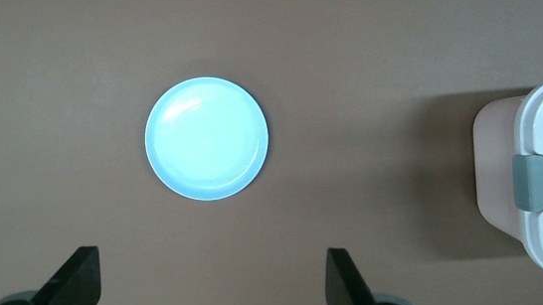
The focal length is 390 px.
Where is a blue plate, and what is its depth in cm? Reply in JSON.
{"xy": [207, 138], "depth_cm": 59.3}
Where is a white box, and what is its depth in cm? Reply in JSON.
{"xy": [537, 180], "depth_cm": 43.2}
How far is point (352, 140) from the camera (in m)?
0.594
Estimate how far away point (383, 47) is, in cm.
59.1
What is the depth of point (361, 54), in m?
0.591
